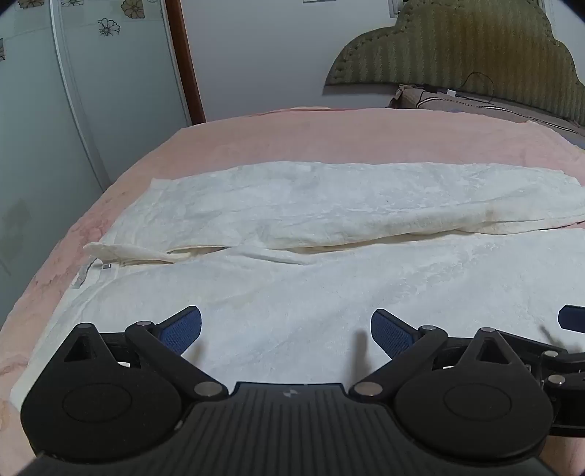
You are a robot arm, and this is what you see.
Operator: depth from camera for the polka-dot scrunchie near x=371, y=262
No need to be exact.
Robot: no polka-dot scrunchie visible
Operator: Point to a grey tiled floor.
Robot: no grey tiled floor in view
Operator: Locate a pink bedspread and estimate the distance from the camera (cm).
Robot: x=293, y=136, 49 centimeters
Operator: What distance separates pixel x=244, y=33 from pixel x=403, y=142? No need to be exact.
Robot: 119 centimeters
